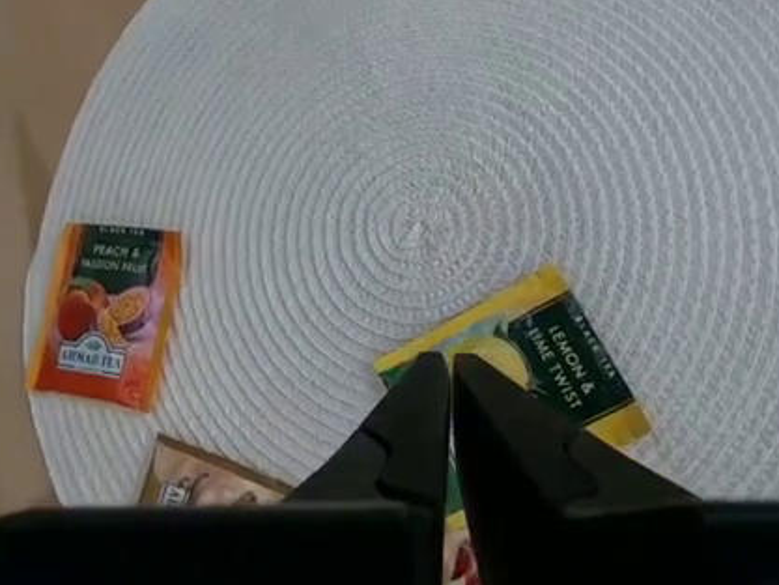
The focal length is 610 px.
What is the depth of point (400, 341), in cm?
22.6
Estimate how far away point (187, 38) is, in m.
0.283
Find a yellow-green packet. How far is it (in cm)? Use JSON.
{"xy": [527, 329], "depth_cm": 21.3}
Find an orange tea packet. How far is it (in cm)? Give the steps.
Pixel: (116, 270)
Opposite edges: (88, 397), (125, 226)
Apparent size = √((125 − 88)² + (397 − 226)²) = 175 px
Actual size ≈ 7.4 cm
Depth = focal length × actual size / apparent size = 610 × 7.4 / 175 = 25.8 cm
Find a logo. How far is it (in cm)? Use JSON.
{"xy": [86, 356], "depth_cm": 25.6}
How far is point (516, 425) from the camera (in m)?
0.075
